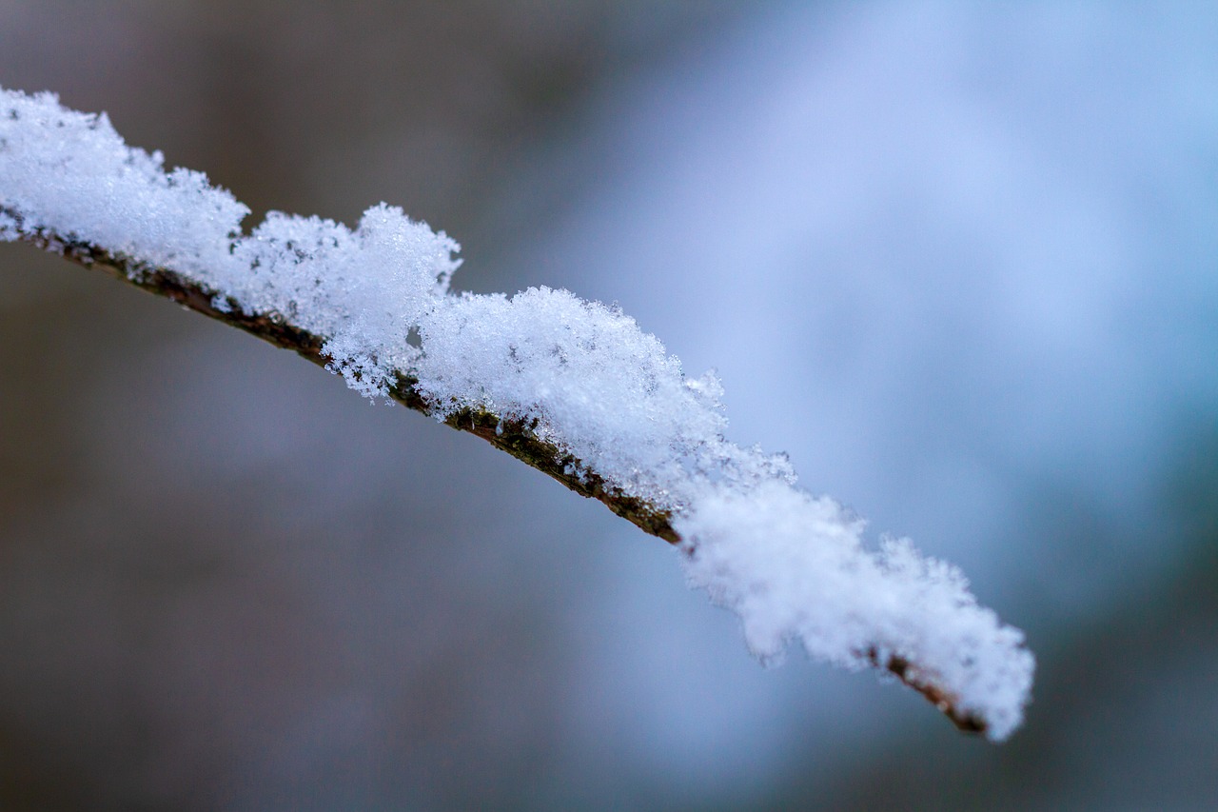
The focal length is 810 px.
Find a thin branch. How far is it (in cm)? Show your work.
Location: (468, 418)
Endpoints: (0, 207), (979, 719)
Size in the image = √((979 - 0)² + (719 - 207)²) = 1105 px
Physical size ≈ 11.0 cm
Distance from the camera = focal length · physical size / size in the image = 810 · 11.0 / 1105 = 8.1 cm
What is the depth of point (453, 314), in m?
0.086
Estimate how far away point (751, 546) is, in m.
0.069
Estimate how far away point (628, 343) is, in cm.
8.5
